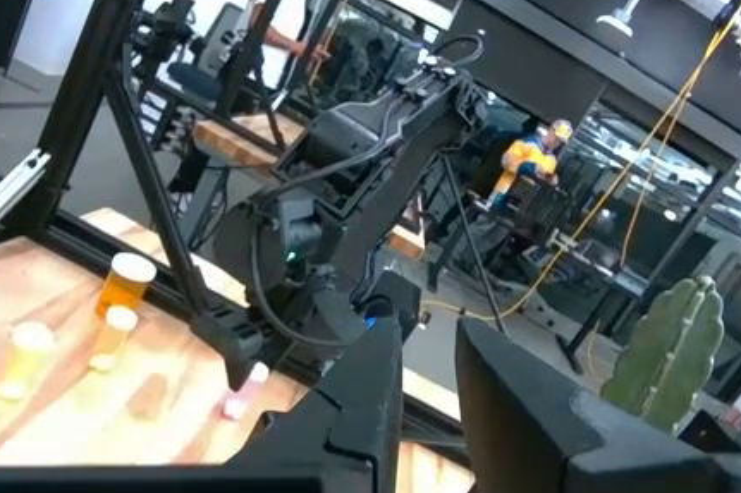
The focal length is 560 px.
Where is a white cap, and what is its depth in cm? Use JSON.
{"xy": [133, 265], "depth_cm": 59.6}
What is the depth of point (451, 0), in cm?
419.2
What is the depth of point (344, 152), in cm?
46.1
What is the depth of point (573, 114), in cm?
436.3
